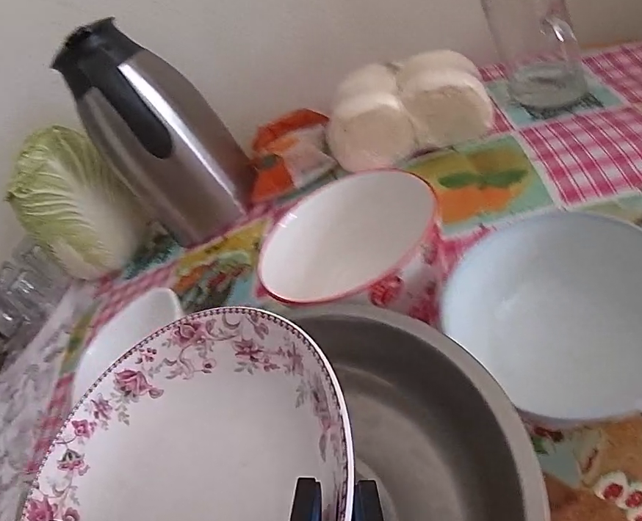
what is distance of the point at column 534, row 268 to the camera 8.2 in
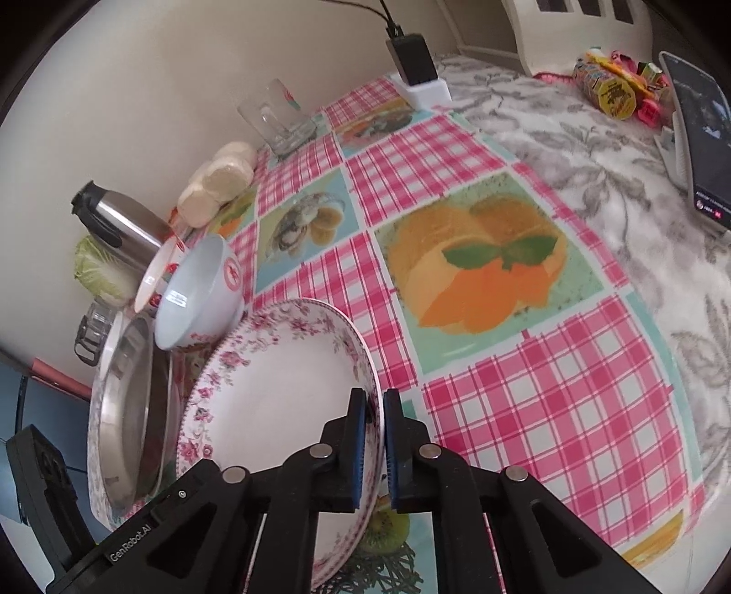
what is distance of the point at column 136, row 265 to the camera 16.9 in
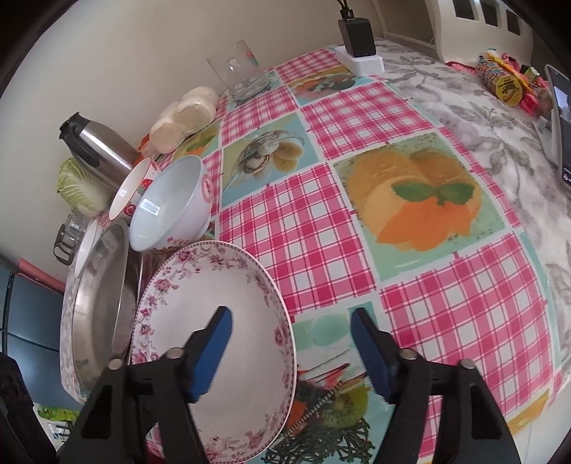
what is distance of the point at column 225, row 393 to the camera 5.4 in
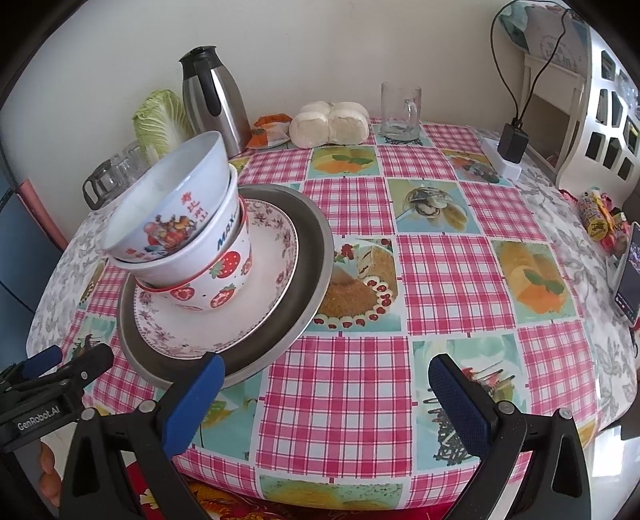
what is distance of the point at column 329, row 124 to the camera 14.9 in
